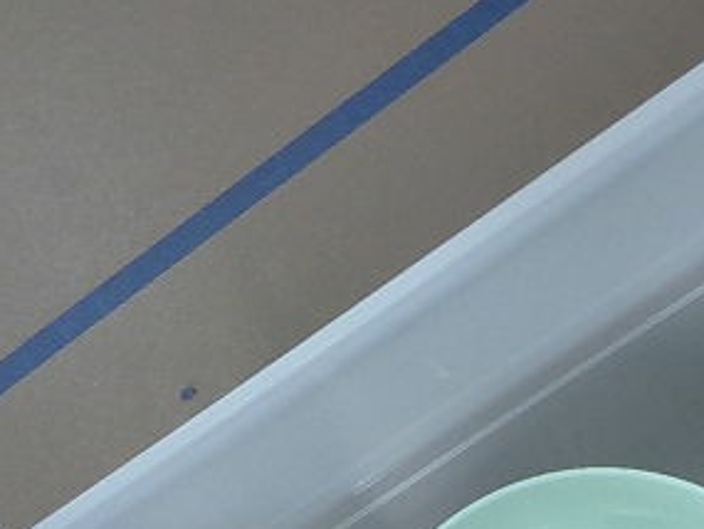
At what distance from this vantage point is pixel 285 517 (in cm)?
32.8

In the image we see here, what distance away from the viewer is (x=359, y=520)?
12.99 inches

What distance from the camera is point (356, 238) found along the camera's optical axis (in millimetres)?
349

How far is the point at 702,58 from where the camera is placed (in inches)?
12.47

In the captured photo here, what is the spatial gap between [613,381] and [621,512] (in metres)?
0.054

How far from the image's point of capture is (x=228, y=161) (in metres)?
0.371

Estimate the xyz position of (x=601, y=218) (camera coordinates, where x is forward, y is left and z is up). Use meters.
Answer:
(0.243, -0.054, 0.010)

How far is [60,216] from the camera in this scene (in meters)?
0.393

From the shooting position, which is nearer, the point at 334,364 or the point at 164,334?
the point at 334,364

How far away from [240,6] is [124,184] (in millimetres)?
69

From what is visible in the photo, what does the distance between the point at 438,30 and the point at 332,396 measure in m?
0.140

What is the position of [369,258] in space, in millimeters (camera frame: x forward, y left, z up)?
(346, -5, 2)

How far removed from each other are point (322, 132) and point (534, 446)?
0.118 metres

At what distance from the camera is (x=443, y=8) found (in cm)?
35.1

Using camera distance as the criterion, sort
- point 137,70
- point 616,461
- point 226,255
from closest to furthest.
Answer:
point 616,461 < point 226,255 < point 137,70

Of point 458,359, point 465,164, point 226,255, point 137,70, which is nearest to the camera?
point 458,359

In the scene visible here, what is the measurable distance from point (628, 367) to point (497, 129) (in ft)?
0.265

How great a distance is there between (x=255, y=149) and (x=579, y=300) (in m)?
0.126

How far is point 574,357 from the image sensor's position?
311mm

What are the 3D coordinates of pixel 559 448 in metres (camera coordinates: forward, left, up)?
(0.310, -0.057, -0.050)

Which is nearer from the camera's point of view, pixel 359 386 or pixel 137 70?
pixel 359 386

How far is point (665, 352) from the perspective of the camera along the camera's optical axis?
0.304 meters
